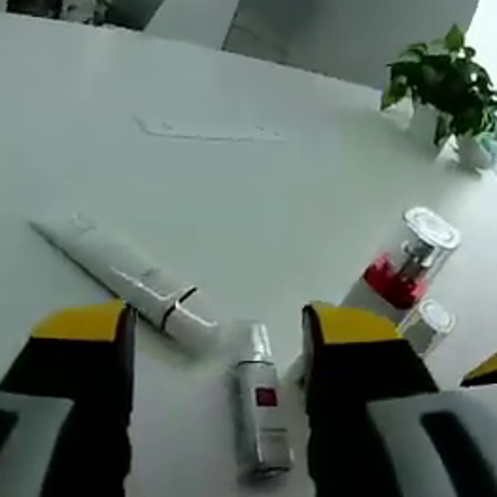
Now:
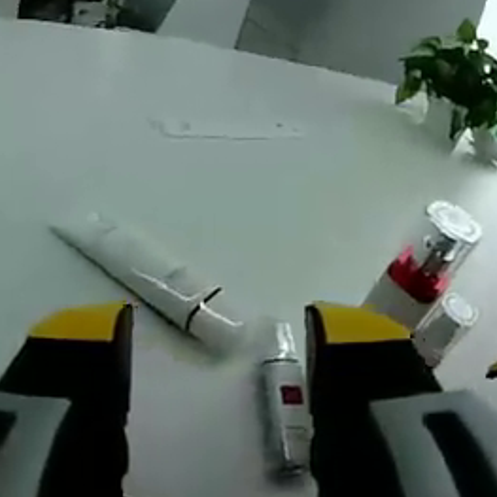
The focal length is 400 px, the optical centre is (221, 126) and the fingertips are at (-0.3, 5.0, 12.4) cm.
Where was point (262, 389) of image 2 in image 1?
[236, 391]
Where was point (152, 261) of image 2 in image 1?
[129, 260]
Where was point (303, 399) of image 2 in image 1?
[278, 401]
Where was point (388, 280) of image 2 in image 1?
[364, 285]
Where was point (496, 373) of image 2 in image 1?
[471, 381]
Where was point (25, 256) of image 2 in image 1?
[5, 252]
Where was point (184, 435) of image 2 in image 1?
[157, 435]
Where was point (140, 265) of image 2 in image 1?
[118, 263]
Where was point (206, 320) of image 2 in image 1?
[183, 320]
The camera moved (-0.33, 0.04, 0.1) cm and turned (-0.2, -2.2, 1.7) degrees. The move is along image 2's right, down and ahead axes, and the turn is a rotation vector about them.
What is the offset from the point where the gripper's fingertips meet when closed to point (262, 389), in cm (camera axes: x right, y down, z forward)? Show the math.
Match in image 1: (236, 391)
Lens distortion: too large to triangulate
Depth ~ 23.9 cm
Right of the camera ~ 3.0 cm
Down from the camera ~ 18.7 cm
From the fingertips = (right, down, depth) - fingertips = (3.0, 18.7, 23.9) - (-0.3, 5.0, 12.4) = (3.3, 13.7, 11.5) cm
Is that point where the fingertips would close? no
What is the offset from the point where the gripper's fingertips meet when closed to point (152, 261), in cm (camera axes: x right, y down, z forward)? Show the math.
Match in image 1: (129, 260)
Lens distortion: small
With the camera's turn undone = (129, 260) rotated by (0.2, 2.2, -1.7) degrees = (149, 260)
Disparity in x = 149 - 152 = -3 px, too small to triangulate
Depth ~ 30.1 cm
Right of the camera ~ -5.5 cm
Down from the camera ~ 10.7 cm
From the fingertips = (right, down, depth) - fingertips = (-5.5, 10.7, 30.1) - (-0.3, 5.0, 12.4) = (-5.2, 5.7, 17.7) cm
Is that point where the fingertips would close? no
